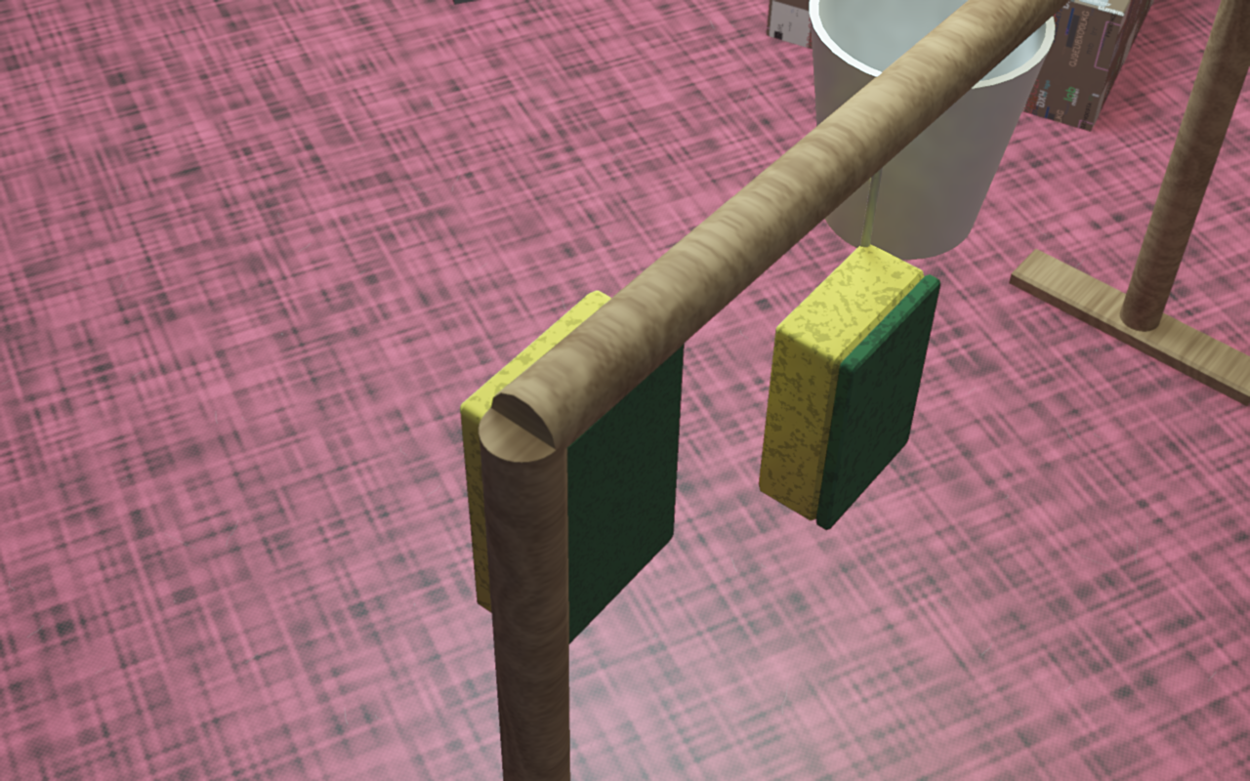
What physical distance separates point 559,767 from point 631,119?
664 mm

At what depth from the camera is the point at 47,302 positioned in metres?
1.039

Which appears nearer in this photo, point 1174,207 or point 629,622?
point 629,622

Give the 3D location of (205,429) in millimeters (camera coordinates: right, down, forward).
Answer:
(-238, 22, 972)

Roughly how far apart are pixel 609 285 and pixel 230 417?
9.59 inches

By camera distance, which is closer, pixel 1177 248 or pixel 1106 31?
pixel 1177 248

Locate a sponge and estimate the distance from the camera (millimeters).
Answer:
(846, 384), 571 millimeters

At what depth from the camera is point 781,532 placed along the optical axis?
929 millimetres

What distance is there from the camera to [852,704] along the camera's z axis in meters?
0.856

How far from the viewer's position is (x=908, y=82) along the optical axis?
557mm

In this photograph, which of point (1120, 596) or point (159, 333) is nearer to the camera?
point (1120, 596)

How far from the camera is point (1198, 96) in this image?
900 mm

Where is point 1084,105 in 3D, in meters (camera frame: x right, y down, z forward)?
(0.310, -0.192, 1.155)

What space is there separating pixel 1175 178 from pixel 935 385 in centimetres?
17.8

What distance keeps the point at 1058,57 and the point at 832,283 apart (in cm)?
61.7

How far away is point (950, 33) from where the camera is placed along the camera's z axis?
0.575 metres

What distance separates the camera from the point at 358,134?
3.781 feet

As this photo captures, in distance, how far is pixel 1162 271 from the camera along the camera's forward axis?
985mm
